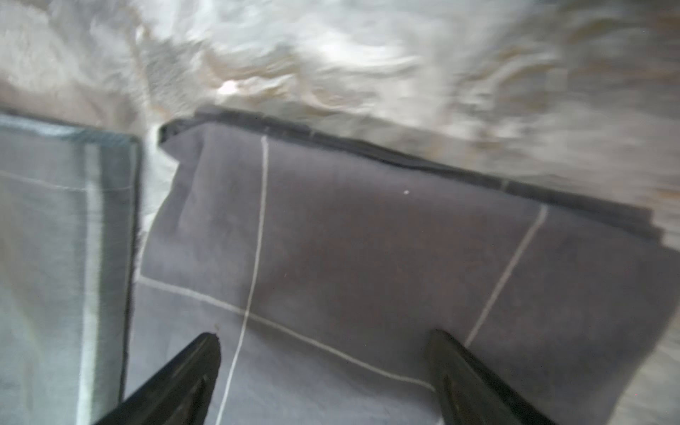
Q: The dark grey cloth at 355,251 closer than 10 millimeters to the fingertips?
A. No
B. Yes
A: A
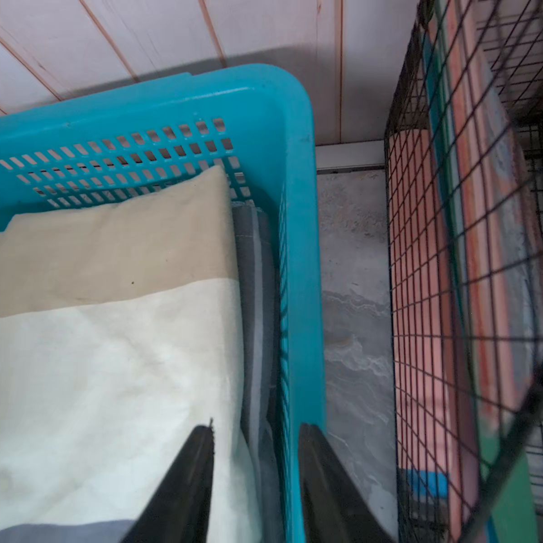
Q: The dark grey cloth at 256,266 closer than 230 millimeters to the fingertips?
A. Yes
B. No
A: A
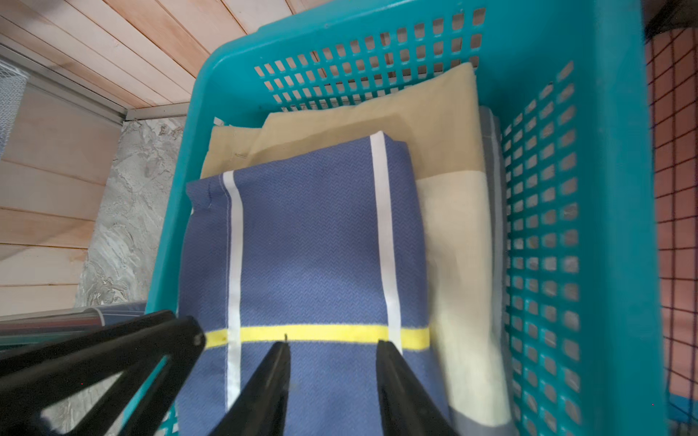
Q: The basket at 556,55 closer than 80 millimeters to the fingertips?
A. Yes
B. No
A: B
